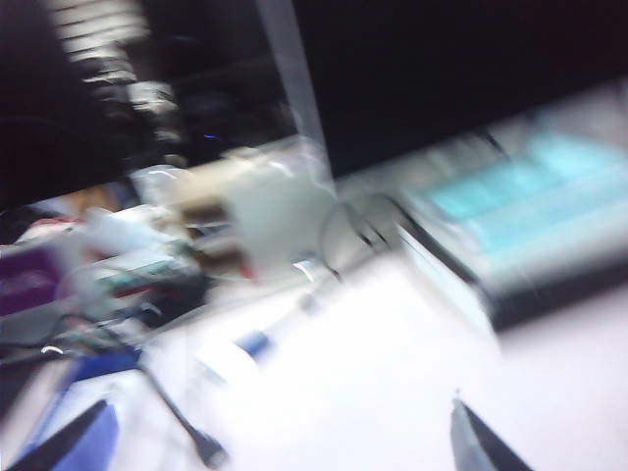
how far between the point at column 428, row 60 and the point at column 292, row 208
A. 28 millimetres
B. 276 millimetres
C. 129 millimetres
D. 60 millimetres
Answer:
B
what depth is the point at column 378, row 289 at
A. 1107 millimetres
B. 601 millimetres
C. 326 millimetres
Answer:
B
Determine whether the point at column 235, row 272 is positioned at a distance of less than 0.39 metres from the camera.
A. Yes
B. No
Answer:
B
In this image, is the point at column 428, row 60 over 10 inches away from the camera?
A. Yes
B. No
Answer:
A
